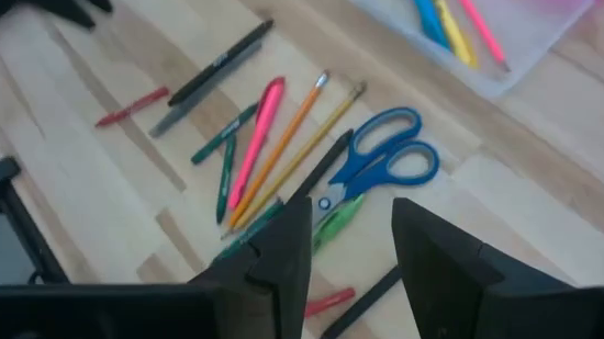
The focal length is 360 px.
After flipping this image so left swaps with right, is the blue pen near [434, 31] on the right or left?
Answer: left
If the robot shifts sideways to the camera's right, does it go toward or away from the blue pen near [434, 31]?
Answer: toward
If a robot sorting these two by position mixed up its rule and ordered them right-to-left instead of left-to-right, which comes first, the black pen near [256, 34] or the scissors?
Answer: the scissors
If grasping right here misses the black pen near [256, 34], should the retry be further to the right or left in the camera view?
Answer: left
